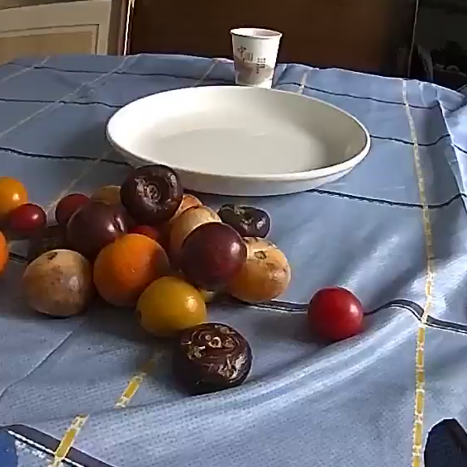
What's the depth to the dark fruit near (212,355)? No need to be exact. 10 inches
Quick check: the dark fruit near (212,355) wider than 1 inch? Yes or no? yes
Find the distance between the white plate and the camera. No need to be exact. 21 inches
